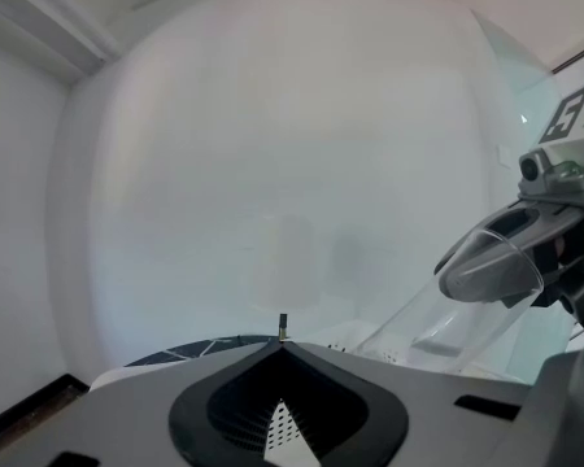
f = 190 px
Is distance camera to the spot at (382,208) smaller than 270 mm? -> No
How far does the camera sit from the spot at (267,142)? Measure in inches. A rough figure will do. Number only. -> 24
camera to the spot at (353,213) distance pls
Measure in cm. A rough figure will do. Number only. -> 62
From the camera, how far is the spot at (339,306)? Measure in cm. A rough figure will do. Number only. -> 62
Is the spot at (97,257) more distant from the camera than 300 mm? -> Yes
